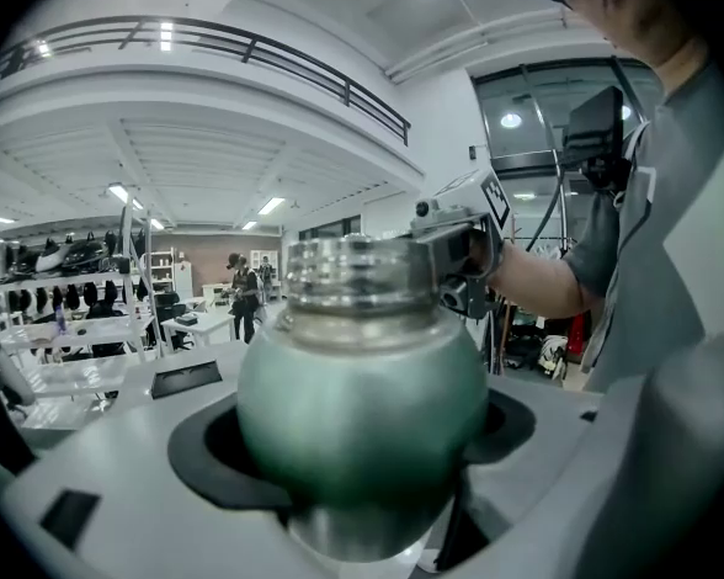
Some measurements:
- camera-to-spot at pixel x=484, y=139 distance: 1.88 metres
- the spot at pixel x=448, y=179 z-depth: 2.40 metres
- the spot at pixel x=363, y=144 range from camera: 1.78 metres
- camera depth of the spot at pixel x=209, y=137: 1.33 metres
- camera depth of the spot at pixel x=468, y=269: 0.17 metres
